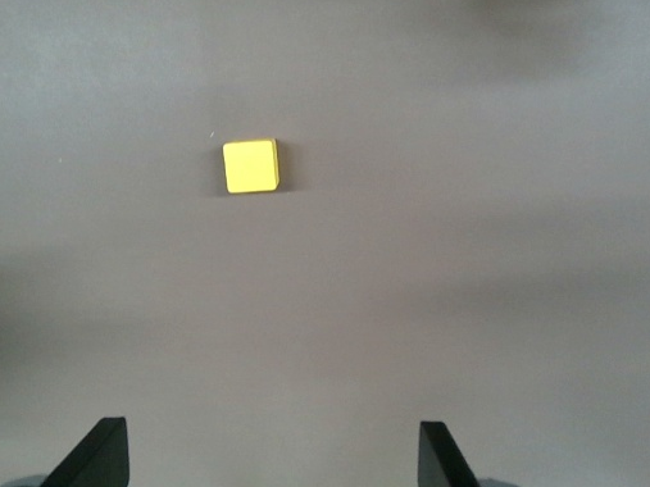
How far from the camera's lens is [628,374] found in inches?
24.34

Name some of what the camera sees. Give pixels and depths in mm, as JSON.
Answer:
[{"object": "block", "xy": [251, 165], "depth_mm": 499}]

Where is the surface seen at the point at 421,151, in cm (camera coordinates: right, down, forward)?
(10.5, -10.0, 54.7)

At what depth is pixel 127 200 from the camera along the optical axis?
555 millimetres

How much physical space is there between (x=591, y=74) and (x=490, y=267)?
23.0 centimetres

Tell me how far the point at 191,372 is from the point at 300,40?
408 millimetres

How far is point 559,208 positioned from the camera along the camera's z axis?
1.855 ft

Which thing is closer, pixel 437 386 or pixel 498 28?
pixel 498 28

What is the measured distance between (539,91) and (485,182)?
0.109m

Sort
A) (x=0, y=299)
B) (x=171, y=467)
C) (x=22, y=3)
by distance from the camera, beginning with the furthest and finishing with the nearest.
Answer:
(x=171, y=467)
(x=0, y=299)
(x=22, y=3)

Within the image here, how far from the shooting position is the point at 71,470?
0.116 m

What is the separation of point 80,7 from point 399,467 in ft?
2.164

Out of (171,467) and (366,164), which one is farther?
(171,467)

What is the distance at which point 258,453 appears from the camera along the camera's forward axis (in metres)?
0.641

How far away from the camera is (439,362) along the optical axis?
2.005 ft

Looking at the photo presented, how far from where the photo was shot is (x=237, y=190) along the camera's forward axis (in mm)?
505

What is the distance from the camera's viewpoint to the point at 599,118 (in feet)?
1.777

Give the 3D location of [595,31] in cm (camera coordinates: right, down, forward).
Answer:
(27.9, -21.9, 52.0)
